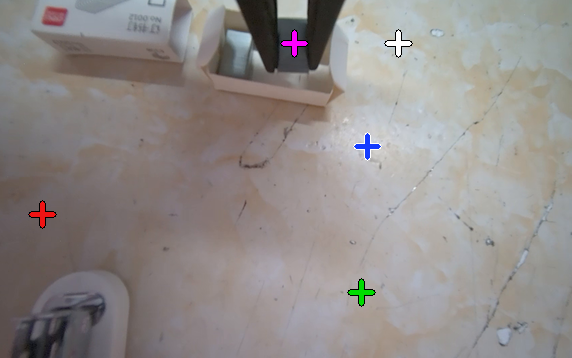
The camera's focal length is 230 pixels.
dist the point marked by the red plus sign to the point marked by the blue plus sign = 139 mm
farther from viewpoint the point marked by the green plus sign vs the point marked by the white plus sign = The point marked by the white plus sign
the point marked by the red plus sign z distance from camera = 93 mm
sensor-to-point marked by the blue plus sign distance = 107 mm
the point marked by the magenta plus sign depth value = 90 mm
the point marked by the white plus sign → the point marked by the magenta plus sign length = 70 mm
